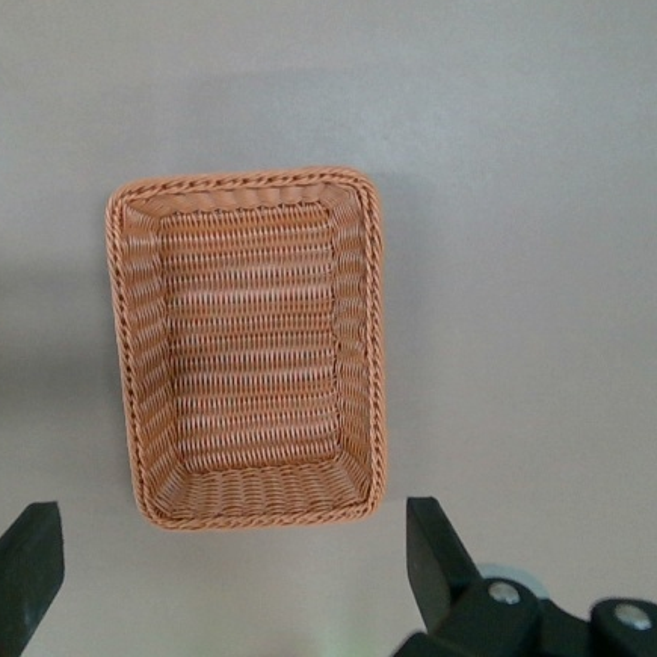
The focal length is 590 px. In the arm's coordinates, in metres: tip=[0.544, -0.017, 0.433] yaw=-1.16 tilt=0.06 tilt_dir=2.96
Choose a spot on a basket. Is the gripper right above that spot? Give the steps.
Basket: at (245, 272)
Where the gripper would land: (274, 284)
Offset right in the image ~ -0.028 m
Offset up in the image ~ 0.012 m
Image right, in the arm's axes = (cos(yaw), sin(yaw)) = (cos(-1.16), sin(-1.16)) = (0.399, -0.917)
Image up, in the arm's axes = (-sin(yaw), cos(yaw)) = (0.917, 0.399)
Move = offset right * image right + offset up * image up = -0.028 * (0.399, -0.917) + 0.012 * (0.917, 0.399) = (0.000, 0.030) m
Goal = tip + move = (0.544, -0.017) + (0.000, 0.030) = (0.544, 0.013) m
Distance to move = sqrt(0.000**2 + 0.030**2) = 0.030 m
Lined up (within 0.02 m)? 0.030 >= 0.02, so no
